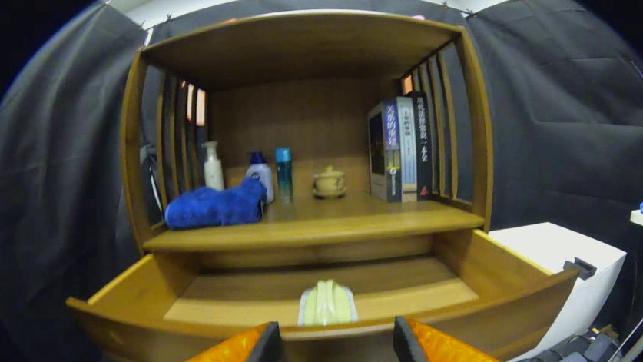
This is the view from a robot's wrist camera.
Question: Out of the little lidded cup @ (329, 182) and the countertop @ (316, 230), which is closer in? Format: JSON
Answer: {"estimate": "countertop"}

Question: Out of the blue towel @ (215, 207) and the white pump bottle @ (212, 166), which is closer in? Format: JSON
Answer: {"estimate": "blue towel"}

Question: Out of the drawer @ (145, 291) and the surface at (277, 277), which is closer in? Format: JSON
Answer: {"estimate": "drawer @ (145, 291)"}

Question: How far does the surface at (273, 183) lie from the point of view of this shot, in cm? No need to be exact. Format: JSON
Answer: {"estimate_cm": 67}

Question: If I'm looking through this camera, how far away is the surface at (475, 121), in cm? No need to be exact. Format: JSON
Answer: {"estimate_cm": 35}

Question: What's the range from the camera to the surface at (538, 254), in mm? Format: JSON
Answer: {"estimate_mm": 432}

